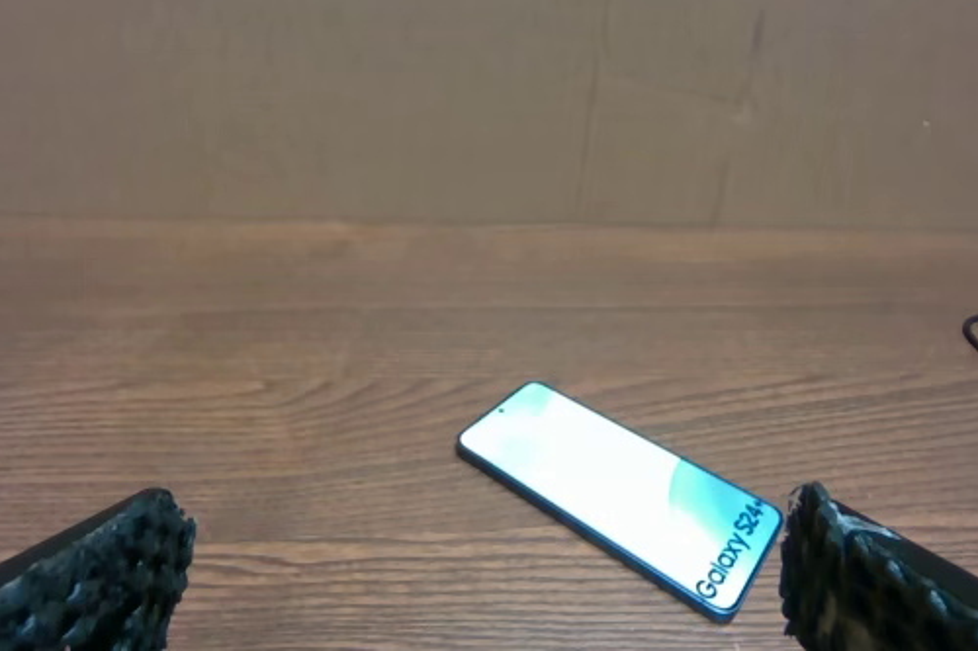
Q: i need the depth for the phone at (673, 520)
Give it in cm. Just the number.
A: 31
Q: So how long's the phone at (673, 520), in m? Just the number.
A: 0.16
